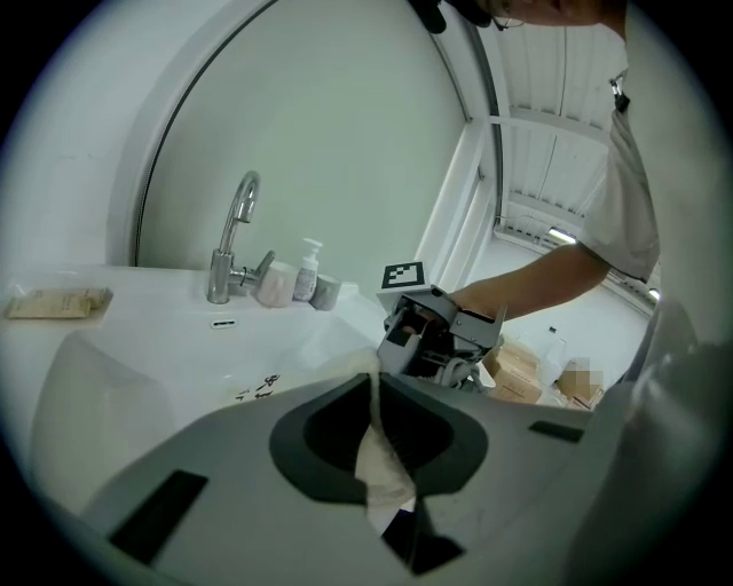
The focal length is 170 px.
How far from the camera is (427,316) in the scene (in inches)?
6.72

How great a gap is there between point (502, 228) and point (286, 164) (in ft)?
15.53

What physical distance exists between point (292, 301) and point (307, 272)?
86 millimetres

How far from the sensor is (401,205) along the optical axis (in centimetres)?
99.2

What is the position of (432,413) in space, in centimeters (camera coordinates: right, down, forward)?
(2.7, 5.2, 6.2)

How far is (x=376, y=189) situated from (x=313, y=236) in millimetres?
411

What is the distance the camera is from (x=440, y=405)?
0.07m

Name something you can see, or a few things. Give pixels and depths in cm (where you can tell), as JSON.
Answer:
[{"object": "pump bottle", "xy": [307, 274], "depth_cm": 43.1}, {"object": "beige packet", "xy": [57, 303]}, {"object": "chrome faucet", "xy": [231, 235], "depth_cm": 26.8}, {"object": "grey cup", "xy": [326, 292], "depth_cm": 48.3}, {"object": "pinkish cup", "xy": [276, 285], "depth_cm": 35.5}]

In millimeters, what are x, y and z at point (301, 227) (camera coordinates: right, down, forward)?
(-250, -239, 591)

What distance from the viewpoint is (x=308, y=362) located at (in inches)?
17.02

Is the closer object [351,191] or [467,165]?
[351,191]

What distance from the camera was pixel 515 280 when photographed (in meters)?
0.17

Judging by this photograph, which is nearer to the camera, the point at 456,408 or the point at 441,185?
the point at 456,408

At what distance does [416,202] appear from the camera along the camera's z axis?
3.622 ft

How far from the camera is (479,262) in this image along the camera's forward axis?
3058 mm

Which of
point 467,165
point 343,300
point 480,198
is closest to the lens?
point 343,300

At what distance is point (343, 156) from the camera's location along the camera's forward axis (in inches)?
22.64

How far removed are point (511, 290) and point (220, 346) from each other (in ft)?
1.62
